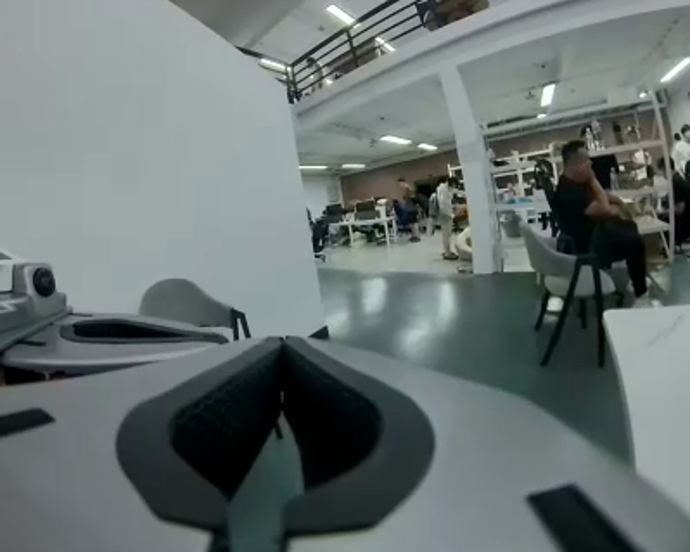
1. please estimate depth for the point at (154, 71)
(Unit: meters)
0.850
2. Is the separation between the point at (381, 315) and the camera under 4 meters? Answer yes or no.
yes
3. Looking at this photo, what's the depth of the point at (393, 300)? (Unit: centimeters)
281.9
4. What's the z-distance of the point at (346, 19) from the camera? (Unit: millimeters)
4234
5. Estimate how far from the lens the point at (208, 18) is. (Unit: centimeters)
331.7
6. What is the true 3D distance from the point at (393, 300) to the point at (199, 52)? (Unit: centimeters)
273.3
